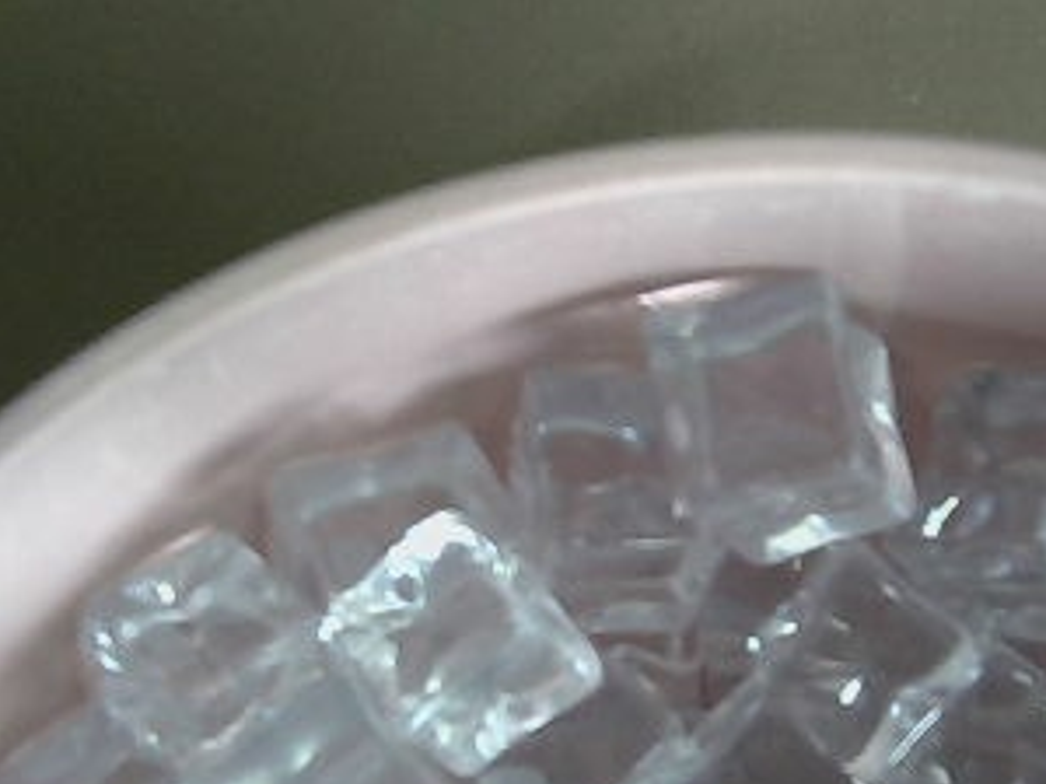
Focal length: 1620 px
the ice at pixel (774, 386) broader than 5 cm Answer: no
How far off is the ice at pixel (774, 386) from whoever took this picture, in cm? Answer: 16.0
